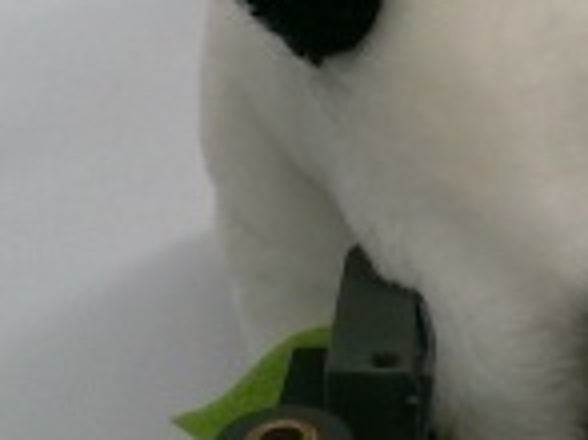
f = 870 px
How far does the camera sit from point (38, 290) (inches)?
about 6.7 in
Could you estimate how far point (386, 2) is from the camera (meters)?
about 0.081 m
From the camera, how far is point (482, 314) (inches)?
about 3.5 in
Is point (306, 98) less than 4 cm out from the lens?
no
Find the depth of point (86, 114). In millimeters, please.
about 197 mm
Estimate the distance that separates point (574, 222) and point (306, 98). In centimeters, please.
about 3.1 cm
